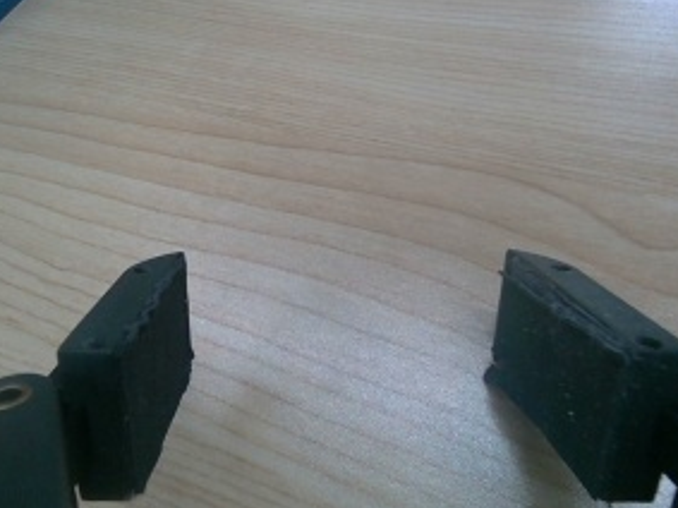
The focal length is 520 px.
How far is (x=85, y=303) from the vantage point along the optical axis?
0.440 feet

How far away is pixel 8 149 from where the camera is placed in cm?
17.7

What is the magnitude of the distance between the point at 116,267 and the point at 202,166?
3.9 cm

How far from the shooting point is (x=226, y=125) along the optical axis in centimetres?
16.3

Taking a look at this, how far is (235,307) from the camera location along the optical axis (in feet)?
0.413

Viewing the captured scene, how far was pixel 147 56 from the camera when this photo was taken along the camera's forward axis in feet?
0.633

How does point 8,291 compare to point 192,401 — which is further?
point 8,291

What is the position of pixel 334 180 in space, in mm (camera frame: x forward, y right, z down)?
(143, -2, -20)

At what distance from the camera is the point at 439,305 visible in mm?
118

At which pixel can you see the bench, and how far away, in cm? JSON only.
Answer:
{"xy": [391, 128], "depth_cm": 15.0}

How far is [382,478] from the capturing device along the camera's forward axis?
0.100 metres

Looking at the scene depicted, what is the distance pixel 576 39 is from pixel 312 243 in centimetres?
9.9

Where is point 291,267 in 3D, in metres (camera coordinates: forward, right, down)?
(0.130, -0.012, 0.003)

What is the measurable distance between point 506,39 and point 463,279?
0.085 metres

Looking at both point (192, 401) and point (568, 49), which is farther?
point (568, 49)

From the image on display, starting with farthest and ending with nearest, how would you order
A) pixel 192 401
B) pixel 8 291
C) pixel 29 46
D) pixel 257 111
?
1. pixel 29 46
2. pixel 257 111
3. pixel 8 291
4. pixel 192 401

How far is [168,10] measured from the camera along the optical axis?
8.19 inches

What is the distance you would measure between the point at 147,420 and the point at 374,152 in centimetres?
9.8
